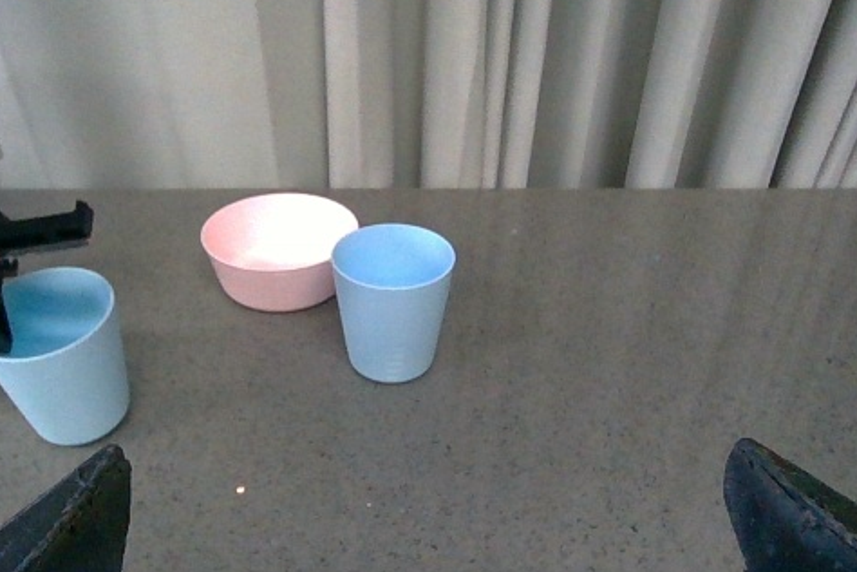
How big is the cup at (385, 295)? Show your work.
Actual size: about 10.2 cm
Endpoints: (369, 377), (400, 225)
Size in pixels = sqrt((400 - 369)^2 + (377 - 225)^2) = 155 px
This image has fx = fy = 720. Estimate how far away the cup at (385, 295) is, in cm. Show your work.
Depth = focal length * actual size / size in pixels = 720 * 10.2 / 155 = 47.4 cm
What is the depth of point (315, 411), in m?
0.448
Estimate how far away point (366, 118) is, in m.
0.674
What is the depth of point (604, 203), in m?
0.697
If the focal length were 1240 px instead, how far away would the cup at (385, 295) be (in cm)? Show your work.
Depth = focal length * actual size / size in pixels = 1240 * 10.2 / 155 = 81.6 cm
